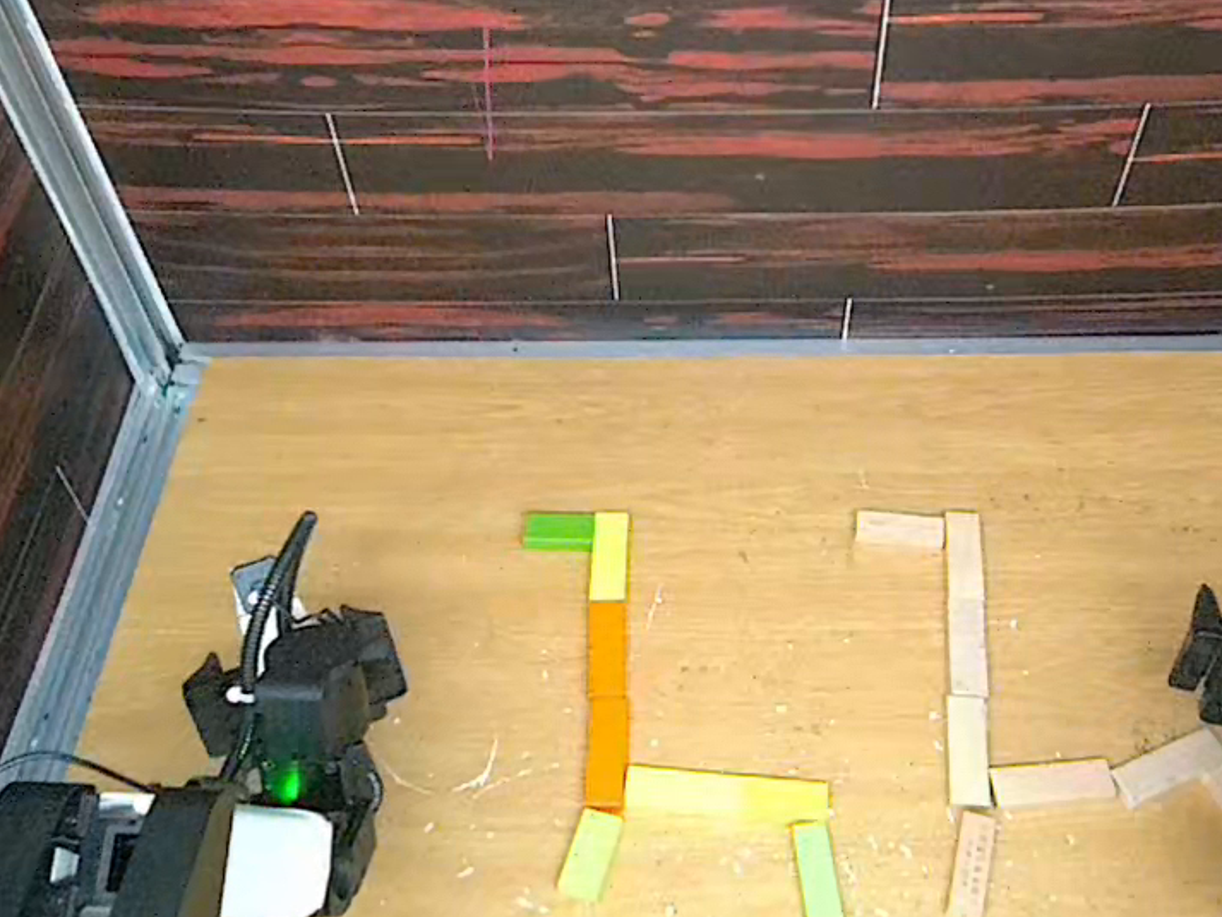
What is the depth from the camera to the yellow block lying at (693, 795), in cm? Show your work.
Edges: (627, 793), (759, 797)
Actual size ~ 9.9 cm
Size in the image = sqrt((759 - 627)**2 + (797 - 793)**2) = 132 px
Focal length ~ 1260 px
Depth = focal length * actual size / size in the image = 1260 * 9.9 / 132 = 94.5 cm
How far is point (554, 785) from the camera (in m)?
0.94
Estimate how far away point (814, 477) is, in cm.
112.2
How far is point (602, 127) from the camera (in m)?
1.03
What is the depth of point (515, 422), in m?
1.17
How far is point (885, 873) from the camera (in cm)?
89.5
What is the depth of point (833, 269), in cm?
115.6
